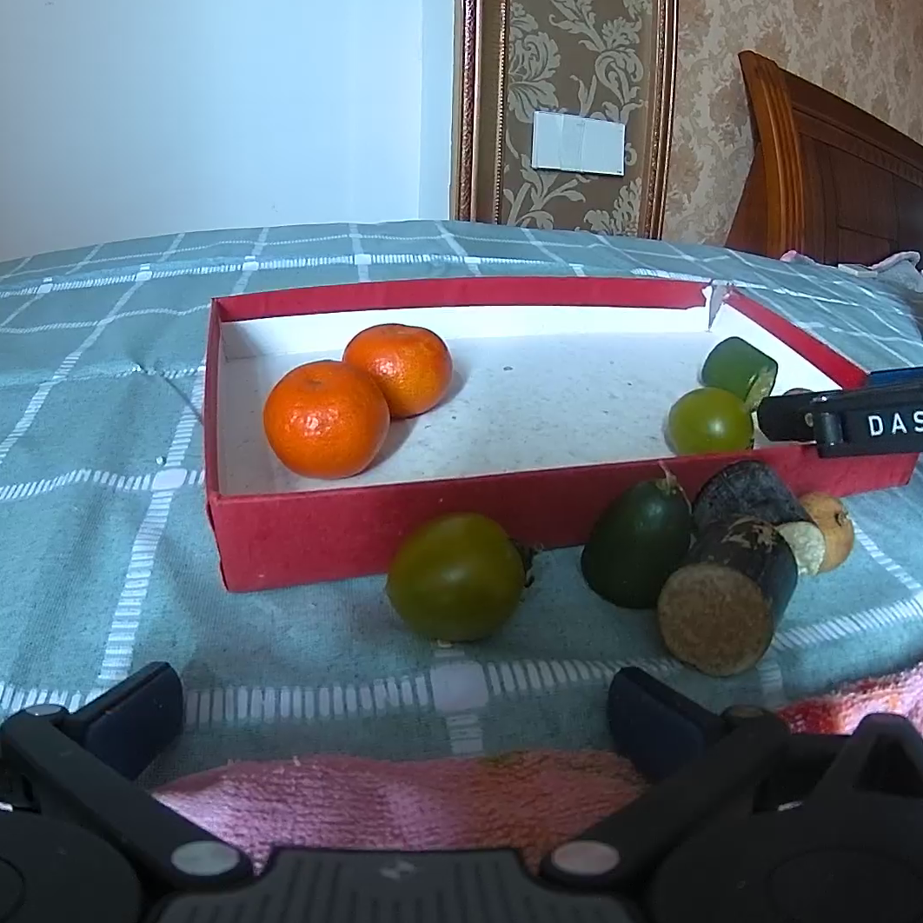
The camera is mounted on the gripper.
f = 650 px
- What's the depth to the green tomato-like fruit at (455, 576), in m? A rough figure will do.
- ~0.16 metres
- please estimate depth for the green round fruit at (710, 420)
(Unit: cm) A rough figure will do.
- ~23 centimetres
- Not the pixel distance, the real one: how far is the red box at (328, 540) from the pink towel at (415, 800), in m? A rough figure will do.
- ~0.08 metres
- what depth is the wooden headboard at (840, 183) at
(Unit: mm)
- ~1002 millimetres
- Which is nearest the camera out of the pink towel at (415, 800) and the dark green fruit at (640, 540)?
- The pink towel
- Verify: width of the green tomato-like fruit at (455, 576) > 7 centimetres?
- No
